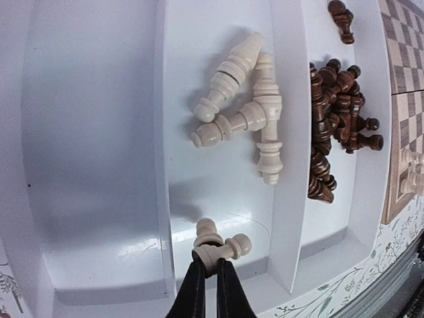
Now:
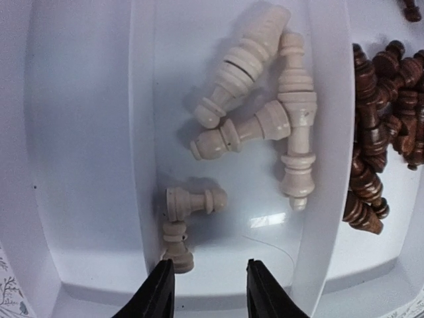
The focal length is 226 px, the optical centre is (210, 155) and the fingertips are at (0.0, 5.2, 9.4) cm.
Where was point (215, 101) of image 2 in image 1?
[212, 101]
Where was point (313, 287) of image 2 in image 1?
[289, 254]
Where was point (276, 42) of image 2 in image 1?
[255, 59]
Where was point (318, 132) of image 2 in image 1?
[282, 126]
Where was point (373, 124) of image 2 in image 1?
[321, 119]
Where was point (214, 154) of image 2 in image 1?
[210, 143]
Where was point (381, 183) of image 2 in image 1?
[328, 163]
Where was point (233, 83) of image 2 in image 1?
[226, 87]
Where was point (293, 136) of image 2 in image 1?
[266, 127]
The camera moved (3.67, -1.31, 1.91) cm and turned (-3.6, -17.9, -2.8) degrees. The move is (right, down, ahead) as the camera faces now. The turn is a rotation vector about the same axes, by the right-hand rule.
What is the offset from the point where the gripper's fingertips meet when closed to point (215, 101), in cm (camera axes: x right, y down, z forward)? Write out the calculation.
Same point in image 1: (212, 101)
Lens distortion: small
Without the rotation = (212, 101) rotated by (3.6, 17.9, 2.8) degrees = (289, 84)
Disparity in x = 289 - 215 = 74 px
Pixels from centre = 289 - 210 = 79 px
Depth = (focal length · move right - pixels from centre · move ahead) / disparity = (226 · 3.67 - 79 · 1.91) / 74 = (829.42 - 150.89) / 74 = 678.53 / 74 = 9.2 cm
Right of the camera = (x - centre x) · depth / focal length = (215 - 210) · 9.2 / 226 = 0.2 cm
Down from the camera = (y - centre y) · depth / focal length = (101 - 155) · 9.2 / 226 = -2.2 cm
From the fingertips = (right, down, depth) - fingertips = (0.2, -2.2, 9.2) - (0.0, 5.2, 9.4) = (0.2, -7.4, -0.2) cm
Between the fingers? no
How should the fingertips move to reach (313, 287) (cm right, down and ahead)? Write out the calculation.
Same point in image 1: (289, 254)
Lens distortion: too large to triangulate
Depth ≈ 9.7 cm
Right of the camera ≈ 5.5 cm
Down from the camera ≈ 6.9 cm
From the fingertips = (right, down, depth) - fingertips = (5.5, 6.9, 9.7) - (0.0, 5.2, 9.4) = (5.5, 1.7, 0.3) cm
Between the fingers? no
